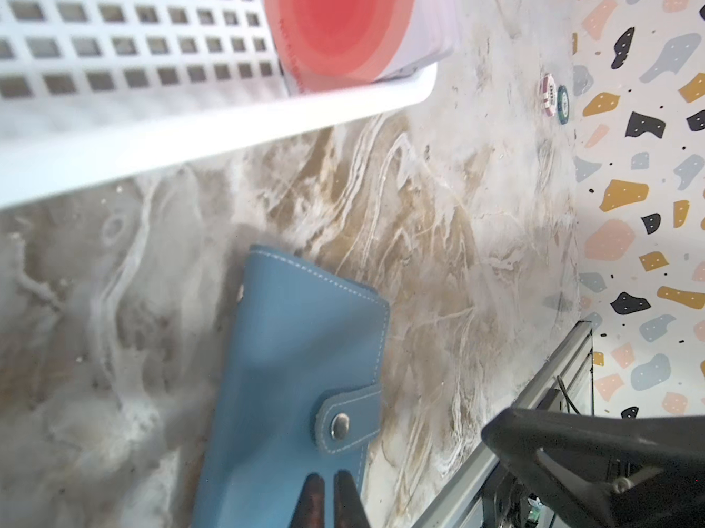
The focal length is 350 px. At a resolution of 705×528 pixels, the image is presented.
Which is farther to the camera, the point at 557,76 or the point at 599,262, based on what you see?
the point at 599,262

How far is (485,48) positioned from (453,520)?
1.061 ft

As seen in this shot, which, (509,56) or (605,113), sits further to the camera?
(605,113)

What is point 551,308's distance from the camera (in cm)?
42.0

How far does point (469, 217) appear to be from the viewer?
26.5 cm

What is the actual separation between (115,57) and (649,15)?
2.133ft

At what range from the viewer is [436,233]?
8.97 inches

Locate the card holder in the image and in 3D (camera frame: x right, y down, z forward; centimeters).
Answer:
[294,356], at (-2.1, 3.1, 12.1)

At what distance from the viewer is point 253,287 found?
113 millimetres

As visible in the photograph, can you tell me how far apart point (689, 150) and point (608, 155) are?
8.2 centimetres

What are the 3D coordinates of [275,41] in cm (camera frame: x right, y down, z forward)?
(-2.9, -7.6, 13.7)

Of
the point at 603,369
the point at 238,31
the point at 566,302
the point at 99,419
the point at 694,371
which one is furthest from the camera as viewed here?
the point at 603,369

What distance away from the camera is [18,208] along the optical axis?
0.082m

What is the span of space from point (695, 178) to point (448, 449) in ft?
1.676

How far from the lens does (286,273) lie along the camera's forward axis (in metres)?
0.119

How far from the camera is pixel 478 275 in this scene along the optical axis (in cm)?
27.5

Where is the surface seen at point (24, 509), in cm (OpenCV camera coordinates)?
(-8.1, 5.6, 7.7)

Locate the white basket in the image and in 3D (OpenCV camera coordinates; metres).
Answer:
(157,132), at (-0.038, -0.023, 0.068)

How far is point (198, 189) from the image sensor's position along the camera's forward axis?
0.378ft
